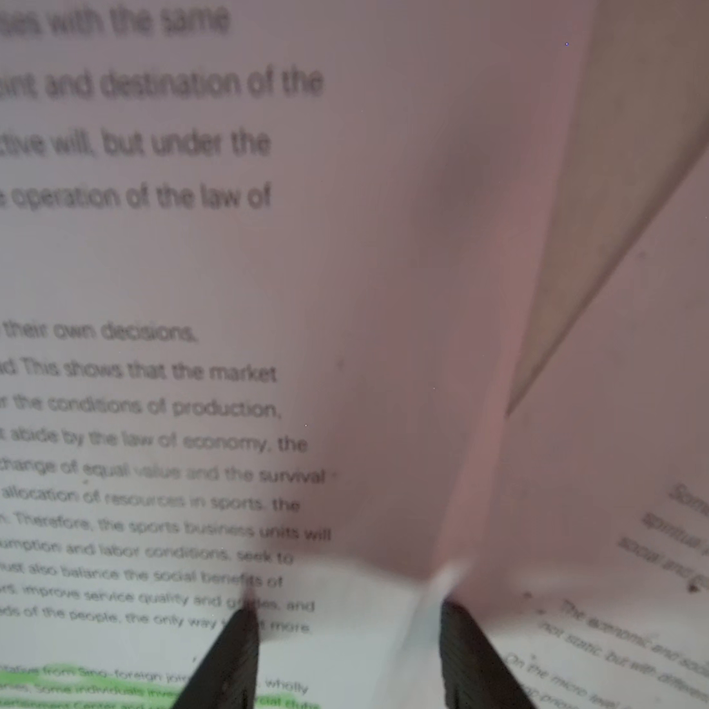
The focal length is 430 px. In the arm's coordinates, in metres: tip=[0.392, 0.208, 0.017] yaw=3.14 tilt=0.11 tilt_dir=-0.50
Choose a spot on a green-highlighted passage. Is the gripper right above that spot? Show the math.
Green-highlighted passage: at (15, 686)
Where the gripper would land: (339, 622)
Gap right in the picture ≈ -0.086 m
Gap up in the picture ≈ -0.031 m
Picture right, in the arm's axes = (cos(yaw), sin(yaw)) = (cos(3.14), sin(3.14)) = (-1.000, 0.002)
Picture up, in the arm's axes = (-sin(yaw), cos(yaw)) = (-0.002, -1.000)
Move = gap right × picture right + gap up × picture up = -0.086 × (-1.000, 0.002) + (-0.031) × (-0.002, -1.000) = (0.086, 0.031) m
New position = tip + move = (0.392, 0.208) + (0.086, 0.031) = (0.478, 0.239) m
Distance to move = √(0.086² + 0.031²) = 0.091 m
Lined up (within 0.02 m)? 0.091 ≥ 0.02, so no
